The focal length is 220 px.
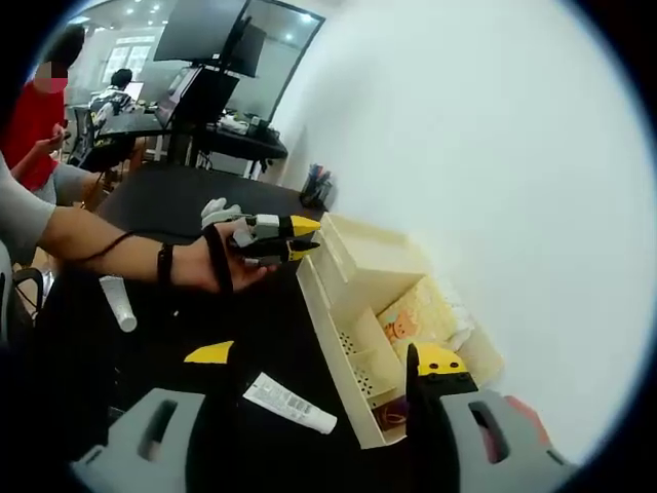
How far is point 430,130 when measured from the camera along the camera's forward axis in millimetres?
425

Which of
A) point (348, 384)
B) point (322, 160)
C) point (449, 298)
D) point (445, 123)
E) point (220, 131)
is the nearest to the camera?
point (348, 384)

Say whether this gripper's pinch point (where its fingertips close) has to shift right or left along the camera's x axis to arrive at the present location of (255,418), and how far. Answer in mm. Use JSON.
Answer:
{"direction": "left", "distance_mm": 94}

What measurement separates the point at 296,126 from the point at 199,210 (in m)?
1.122

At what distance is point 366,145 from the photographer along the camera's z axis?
63.6 cm

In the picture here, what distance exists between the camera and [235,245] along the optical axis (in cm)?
28.7

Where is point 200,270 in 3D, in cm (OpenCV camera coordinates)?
(-16.1, 3.2, 24.6)

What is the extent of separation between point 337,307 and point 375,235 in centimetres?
16.1

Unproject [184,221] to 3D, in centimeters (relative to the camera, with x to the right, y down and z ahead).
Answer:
(-30.6, -5.3, 39.7)

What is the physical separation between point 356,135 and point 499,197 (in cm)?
55.0

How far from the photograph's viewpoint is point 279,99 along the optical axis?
2.013 metres

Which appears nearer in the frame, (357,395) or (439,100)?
(357,395)

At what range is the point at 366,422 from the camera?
20.0 centimetres

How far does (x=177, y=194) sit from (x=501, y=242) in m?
0.709

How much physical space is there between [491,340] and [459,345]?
0.078 metres

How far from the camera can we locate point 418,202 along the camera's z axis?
17.66 inches

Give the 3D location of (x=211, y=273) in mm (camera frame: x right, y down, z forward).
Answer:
(-148, 36, 255)

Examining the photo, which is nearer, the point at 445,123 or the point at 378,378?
the point at 378,378

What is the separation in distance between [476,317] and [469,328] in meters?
0.074

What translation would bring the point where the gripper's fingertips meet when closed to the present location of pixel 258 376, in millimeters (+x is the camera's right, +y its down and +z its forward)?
(-99, 113, 108)

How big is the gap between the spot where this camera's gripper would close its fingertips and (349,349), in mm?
246

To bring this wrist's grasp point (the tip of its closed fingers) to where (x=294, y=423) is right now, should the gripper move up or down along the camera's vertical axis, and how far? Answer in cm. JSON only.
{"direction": "down", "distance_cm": 16.2}

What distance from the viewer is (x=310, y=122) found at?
1.091 metres

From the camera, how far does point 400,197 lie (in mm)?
497

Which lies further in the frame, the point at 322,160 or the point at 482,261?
the point at 322,160

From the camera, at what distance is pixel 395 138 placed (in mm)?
529

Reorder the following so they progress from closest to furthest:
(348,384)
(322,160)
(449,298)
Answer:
(348,384)
(449,298)
(322,160)
